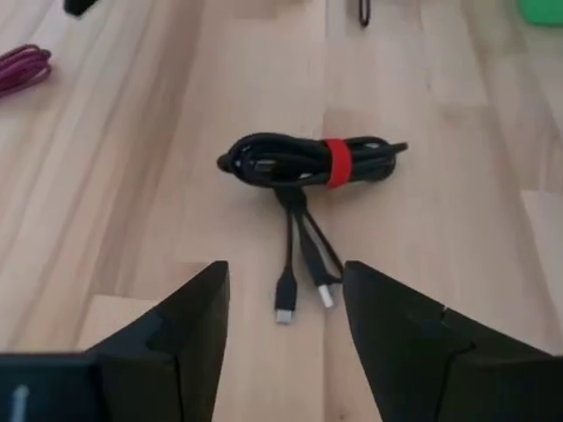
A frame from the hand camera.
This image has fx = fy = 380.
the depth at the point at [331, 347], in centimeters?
Roughly 21.3 centimeters.

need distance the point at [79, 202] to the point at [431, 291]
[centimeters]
Roughly 23.0 centimeters.

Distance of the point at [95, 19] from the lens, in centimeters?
Roughly 33.1 centimeters.

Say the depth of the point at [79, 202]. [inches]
Roughly 9.5 inches.

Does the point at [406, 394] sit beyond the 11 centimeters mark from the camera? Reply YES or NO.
NO.

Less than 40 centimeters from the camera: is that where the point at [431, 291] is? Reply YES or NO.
YES.

